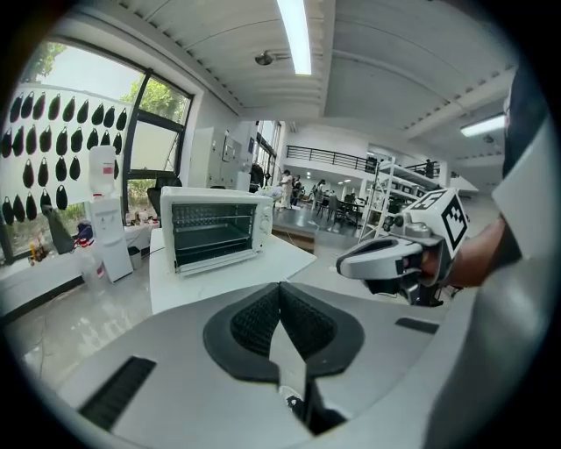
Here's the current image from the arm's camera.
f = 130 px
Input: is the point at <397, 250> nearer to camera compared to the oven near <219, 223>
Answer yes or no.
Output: Yes.
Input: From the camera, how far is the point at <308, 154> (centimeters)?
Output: 500 centimeters.
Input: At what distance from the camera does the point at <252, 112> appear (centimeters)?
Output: 257 centimeters.
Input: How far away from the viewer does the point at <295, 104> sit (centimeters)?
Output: 225 centimeters.
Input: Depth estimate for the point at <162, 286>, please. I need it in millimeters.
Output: 306 millimeters.
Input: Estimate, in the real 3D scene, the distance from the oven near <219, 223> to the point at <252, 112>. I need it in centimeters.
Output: 318 centimeters.
